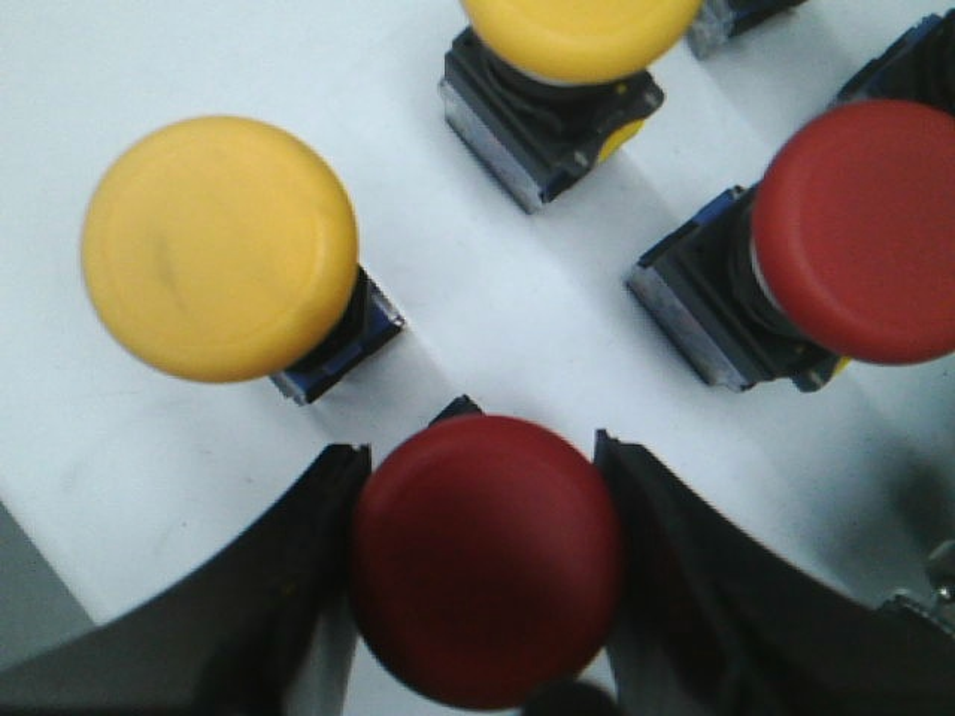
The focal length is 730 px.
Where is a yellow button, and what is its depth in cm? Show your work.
Position in the image: (220, 234)
Opposite edges: (82, 249), (357, 249)
Size in pixels = 357 - 82 = 275 px
True size ≈ 3.8 cm
Distance from the camera = focal length * true size / size in pixels = 730 * 3.8 / 275 = 10.1 cm
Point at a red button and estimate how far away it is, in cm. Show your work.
Position in the image: (488, 548)
Opposite edges: (351, 562), (622, 562)
Size in pixels = 622 - 351 = 271 px
True size ≈ 3.7 cm
Distance from the camera = focal length * true size / size in pixels = 730 * 3.7 / 271 = 10.0 cm
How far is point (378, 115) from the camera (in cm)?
18.1
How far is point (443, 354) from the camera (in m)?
0.17
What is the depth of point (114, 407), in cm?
17.1
